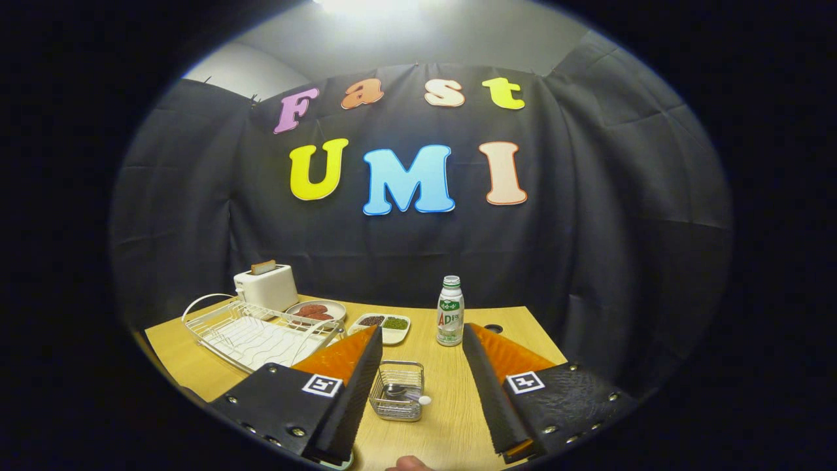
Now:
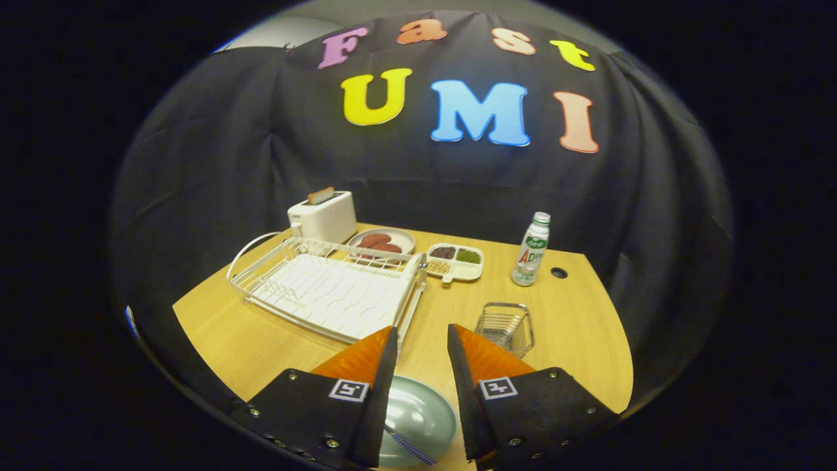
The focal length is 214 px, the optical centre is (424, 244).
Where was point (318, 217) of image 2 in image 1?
[259, 285]
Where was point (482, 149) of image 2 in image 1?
[410, 219]
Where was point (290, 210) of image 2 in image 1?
[236, 277]
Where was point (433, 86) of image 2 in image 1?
[365, 157]
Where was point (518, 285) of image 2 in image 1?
[443, 345]
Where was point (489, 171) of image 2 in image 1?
[417, 239]
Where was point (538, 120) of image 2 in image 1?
[463, 179]
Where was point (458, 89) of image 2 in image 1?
[387, 159]
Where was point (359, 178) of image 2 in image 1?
[303, 253]
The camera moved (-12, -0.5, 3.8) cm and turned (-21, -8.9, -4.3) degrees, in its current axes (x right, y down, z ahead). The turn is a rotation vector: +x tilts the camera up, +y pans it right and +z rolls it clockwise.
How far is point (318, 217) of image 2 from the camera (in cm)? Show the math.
Match in image 1: (259, 285)
Lens distortion: too large to triangulate
Estimated depth ≈ 51.1 cm
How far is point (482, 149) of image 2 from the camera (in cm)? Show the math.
Match in image 1: (410, 219)
Lens distortion: too large to triangulate
Estimated depth ≈ 64.1 cm
